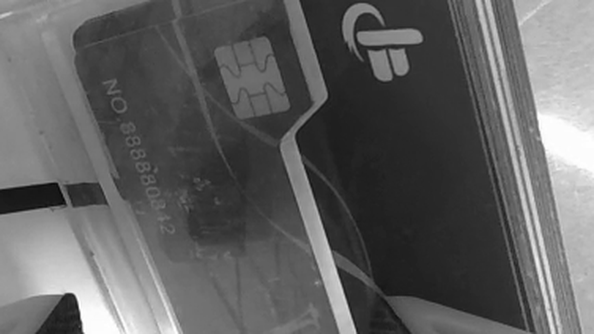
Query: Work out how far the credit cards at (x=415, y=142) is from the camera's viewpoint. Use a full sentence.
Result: The image puts the credit cards at (x=415, y=142) at a depth of 79 millimeters.
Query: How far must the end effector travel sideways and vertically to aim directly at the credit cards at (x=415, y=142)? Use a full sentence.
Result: In the plane at right angles to the fingers, the tool must move to align with the credit cards at (x=415, y=142) by 24 millimeters to the right and 32 millimeters up.
